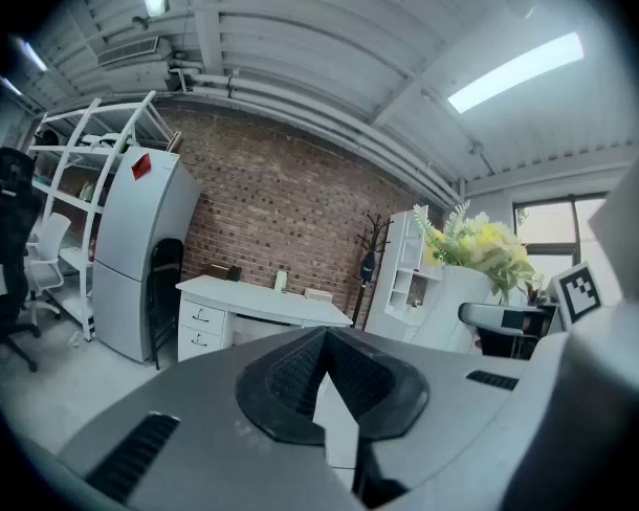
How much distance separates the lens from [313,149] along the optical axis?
5.210 feet

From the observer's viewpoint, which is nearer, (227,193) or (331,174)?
(227,193)

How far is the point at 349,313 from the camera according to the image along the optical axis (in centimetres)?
177.3

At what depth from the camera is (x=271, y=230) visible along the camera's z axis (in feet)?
4.872

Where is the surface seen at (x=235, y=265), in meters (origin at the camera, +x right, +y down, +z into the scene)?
(-0.791, 0.096, 1.385)

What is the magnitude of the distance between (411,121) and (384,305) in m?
2.133

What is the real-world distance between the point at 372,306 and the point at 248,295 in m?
1.355

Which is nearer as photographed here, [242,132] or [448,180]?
[242,132]

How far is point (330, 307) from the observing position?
53.87 inches

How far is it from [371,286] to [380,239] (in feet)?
1.957

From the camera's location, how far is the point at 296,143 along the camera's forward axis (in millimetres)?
1527

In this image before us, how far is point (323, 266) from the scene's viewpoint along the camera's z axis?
65.28 inches

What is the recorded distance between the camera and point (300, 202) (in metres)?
1.562

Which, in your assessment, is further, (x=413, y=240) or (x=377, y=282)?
(x=377, y=282)

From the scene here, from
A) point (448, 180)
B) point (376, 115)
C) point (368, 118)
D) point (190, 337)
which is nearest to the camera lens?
point (190, 337)

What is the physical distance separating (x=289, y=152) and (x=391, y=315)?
2021 mm

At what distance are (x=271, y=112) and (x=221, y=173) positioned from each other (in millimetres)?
822

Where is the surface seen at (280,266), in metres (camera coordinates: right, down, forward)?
(-0.384, 0.108, 1.519)

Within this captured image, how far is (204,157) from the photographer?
123.2 cm

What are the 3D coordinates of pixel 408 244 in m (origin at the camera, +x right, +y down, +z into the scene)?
(0.945, -0.115, 1.555)

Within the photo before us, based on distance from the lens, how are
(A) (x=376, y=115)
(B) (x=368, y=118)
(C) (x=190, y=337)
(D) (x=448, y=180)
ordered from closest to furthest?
(C) (x=190, y=337)
(A) (x=376, y=115)
(B) (x=368, y=118)
(D) (x=448, y=180)

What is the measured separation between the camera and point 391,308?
5.212 ft

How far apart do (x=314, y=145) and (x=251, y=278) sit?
1607 millimetres
